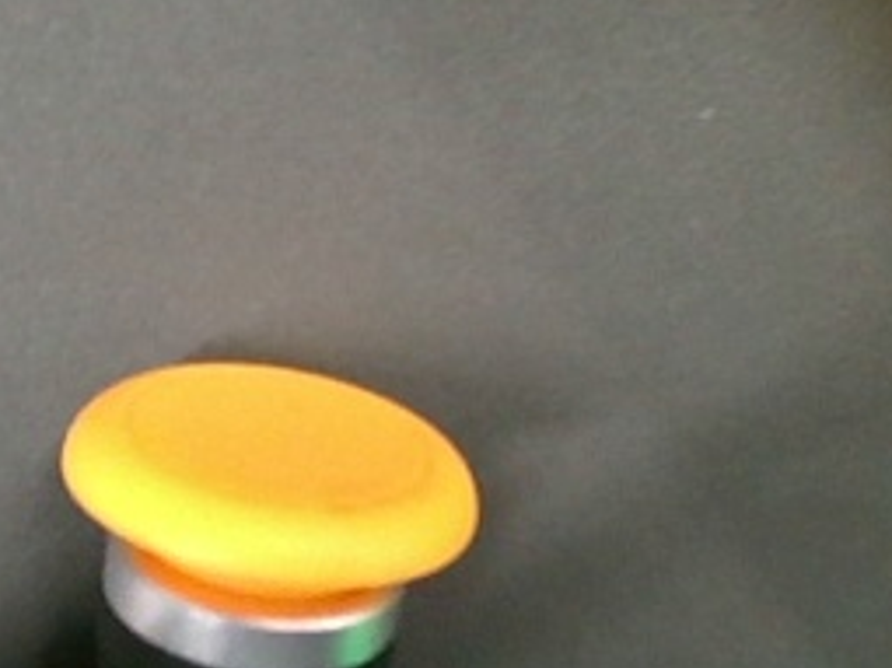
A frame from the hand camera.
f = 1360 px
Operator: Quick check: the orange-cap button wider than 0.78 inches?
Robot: Yes
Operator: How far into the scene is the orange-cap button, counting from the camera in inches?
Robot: Roughly 4.8 inches
